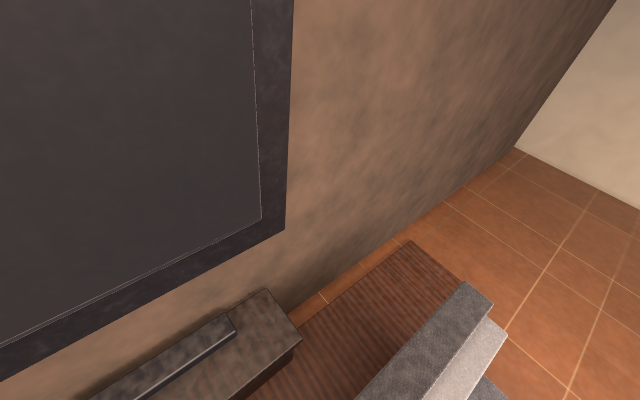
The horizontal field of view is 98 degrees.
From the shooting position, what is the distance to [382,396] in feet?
2.876

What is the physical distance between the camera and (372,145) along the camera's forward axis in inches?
52.82

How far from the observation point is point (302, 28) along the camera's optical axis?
0.734m

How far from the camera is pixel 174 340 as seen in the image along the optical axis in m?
1.237

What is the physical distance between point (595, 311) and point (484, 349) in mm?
2117

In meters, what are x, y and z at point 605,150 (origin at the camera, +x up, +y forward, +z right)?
(0.601, 3.396, 3.466)

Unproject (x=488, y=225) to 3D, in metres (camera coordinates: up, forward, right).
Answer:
(-0.264, 2.891, 1.742)

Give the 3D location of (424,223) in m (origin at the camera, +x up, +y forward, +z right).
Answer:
(-0.236, 2.808, 1.049)

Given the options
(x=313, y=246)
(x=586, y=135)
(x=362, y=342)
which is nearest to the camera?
(x=313, y=246)

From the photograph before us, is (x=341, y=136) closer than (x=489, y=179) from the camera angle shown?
Yes

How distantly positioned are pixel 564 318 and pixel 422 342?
2.045m

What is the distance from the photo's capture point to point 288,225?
4.202 ft

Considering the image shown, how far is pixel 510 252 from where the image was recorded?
104.83 inches

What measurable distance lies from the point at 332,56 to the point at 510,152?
415.7cm

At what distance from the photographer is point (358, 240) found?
6.692 ft

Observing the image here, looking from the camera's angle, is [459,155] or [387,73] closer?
[387,73]

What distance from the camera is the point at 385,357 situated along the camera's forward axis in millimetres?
1829

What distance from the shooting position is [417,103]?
138.2cm

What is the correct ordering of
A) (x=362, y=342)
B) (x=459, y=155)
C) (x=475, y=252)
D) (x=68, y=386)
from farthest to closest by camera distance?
(x=475, y=252)
(x=459, y=155)
(x=362, y=342)
(x=68, y=386)

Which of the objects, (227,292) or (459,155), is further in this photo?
(459,155)

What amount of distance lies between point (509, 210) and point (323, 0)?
322.5cm

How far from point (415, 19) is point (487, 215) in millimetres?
2601

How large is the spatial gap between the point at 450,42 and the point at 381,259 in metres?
1.707
